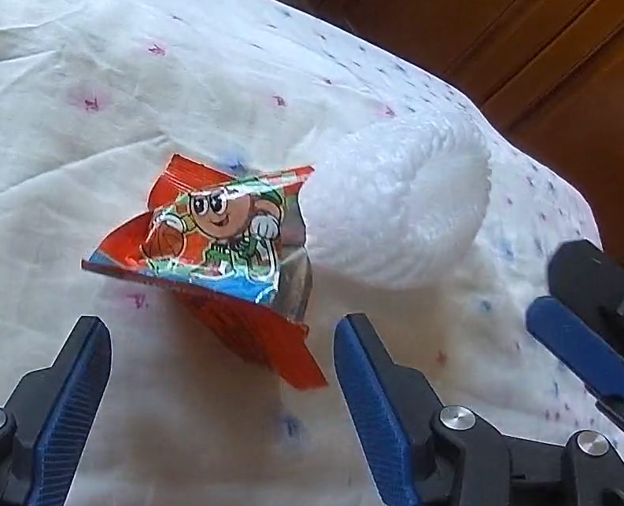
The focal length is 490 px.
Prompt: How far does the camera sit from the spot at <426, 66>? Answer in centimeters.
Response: Approx. 85.7 cm

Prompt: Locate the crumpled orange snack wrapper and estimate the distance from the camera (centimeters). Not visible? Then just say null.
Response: <216, 262>, 12.1 cm

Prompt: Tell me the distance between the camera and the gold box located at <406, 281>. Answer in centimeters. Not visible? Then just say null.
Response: null

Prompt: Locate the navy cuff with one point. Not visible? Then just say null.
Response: null

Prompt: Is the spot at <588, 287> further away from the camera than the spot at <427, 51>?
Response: Nope

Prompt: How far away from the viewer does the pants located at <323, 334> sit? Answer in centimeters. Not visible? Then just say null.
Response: null

